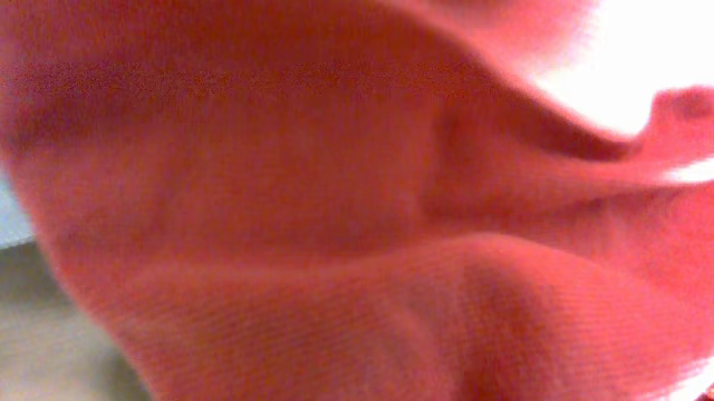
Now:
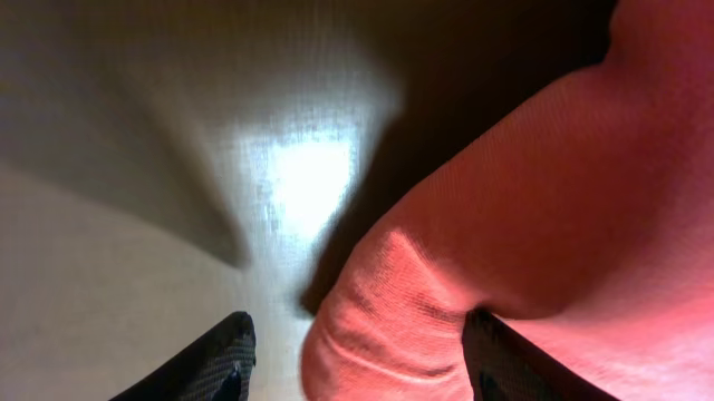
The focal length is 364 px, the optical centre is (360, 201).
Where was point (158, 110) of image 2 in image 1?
out of view
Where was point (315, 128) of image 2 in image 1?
out of view
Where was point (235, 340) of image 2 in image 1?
on the gripper
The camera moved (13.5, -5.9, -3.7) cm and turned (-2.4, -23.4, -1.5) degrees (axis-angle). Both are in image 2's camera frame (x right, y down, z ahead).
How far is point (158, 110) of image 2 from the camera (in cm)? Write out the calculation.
In image 1: out of view, so can't triangulate
Estimated depth ≈ 7.2 cm
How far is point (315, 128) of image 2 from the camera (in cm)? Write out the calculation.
In image 1: out of view, so can't triangulate
Estimated depth ≈ 8.1 cm
